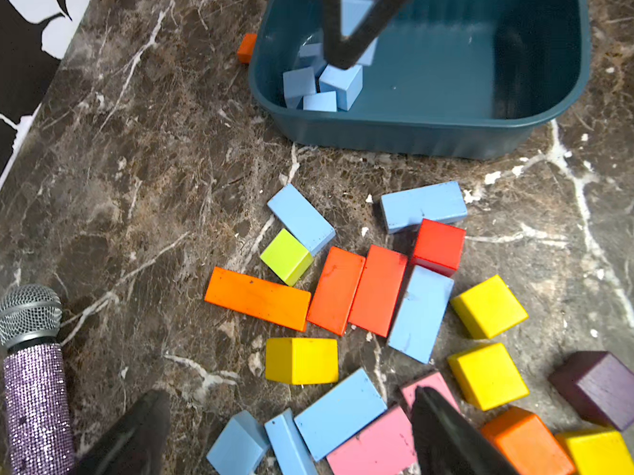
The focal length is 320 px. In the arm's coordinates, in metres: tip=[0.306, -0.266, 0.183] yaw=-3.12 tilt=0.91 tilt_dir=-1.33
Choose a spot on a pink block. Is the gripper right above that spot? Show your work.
Pink block: pixel (376, 455)
Going straight down, the gripper lands at: (341, 381)
Error right in the image ≈ 0.019 m
Error up in the image ≈ -0.041 m
Image right, in the arm's axes = (cos(yaw), sin(yaw)) = (cos(-3.12), sin(-3.12)) = (-1.000, -0.022)
Image up, in the arm's axes = (-sin(yaw), cos(yaw)) = (0.022, -1.000)
Move = error right · image right + error up · image up = 0.019 · (-1.000, -0.022) + (-0.041) · (0.022, -1.000) = (-0.020, 0.041) m
Goal = tip + move = (0.306, -0.266) + (-0.020, 0.041) = (0.286, -0.225) m
Distance to move = √((-0.020)² + 0.041²) = 0.046 m
Lined up (within 0.02 m)? 0.046 ≥ 0.02, so no
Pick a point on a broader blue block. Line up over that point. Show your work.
Broader blue block: pixel (341, 413)
Going straight down, the gripper lands at: (341, 381)
Error right in the image ≈ -0.001 m
Error up in the image ≈ -0.019 m
Image right, in the arm's axes = (cos(yaw), sin(yaw)) = (cos(-3.12), sin(-3.12)) = (-1.000, -0.022)
Image up, in the arm's axes = (-sin(yaw), cos(yaw)) = (0.022, -1.000)
Move = error right · image right + error up · image up = -0.001 · (-1.000, -0.022) + (-0.019) · (0.022, -1.000) = (0.001, 0.019) m
Goal = tip + move = (0.306, -0.266) + (0.001, 0.019) = (0.307, -0.247) m
Distance to move = √(0.001² + 0.019²) = 0.019 m
Lined up to begin with (within 0.02 m)? 0.019 < 0.02, so yes
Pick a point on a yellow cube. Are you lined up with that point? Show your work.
Yellow cube: pixel (487, 374)
Going straight down, the gripper lands at: (341, 381)
Error right in the image ≈ 0.091 m
Error up in the image ≈ 0.004 m
Image right, in the arm's axes = (cos(yaw), sin(yaw)) = (cos(-3.12), sin(-3.12)) = (-1.000, -0.022)
Image up, in the arm's axes = (-sin(yaw), cos(yaw)) = (0.022, -1.000)
Move = error right · image right + error up · image up = 0.091 · (-1.000, -0.022) + 0.004 · (0.022, -1.000) = (-0.091, -0.006) m
Goal = tip + move = (0.306, -0.266) + (-0.091, -0.006) = (0.215, -0.272) m
Distance to move = √((-0.091)² + (-0.006)²) = 0.091 m
Lined up (within 0.02 m)? 0.091 ≥ 0.02, so no
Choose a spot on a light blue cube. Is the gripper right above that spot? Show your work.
Light blue cube: pixel (240, 449)
Going straight down, the gripper lands at: (341, 381)
Error right in the image ≈ -0.069 m
Error up in the image ≈ -0.039 m
Image right, in the arm's axes = (cos(yaw), sin(yaw)) = (cos(-3.12), sin(-3.12)) = (-1.000, -0.022)
Image up, in the arm's axes = (-sin(yaw), cos(yaw)) = (0.022, -1.000)
Move = error right · image right + error up · image up = -0.069 · (-1.000, -0.022) + (-0.039) · (0.022, -1.000) = (0.068, 0.041) m
Goal = tip + move = (0.306, -0.266) + (0.068, 0.041) = (0.374, -0.225) m
Distance to move = √(0.068² + 0.041²) = 0.079 m
Lined up (within 0.02 m)? 0.079 ≥ 0.02, so no
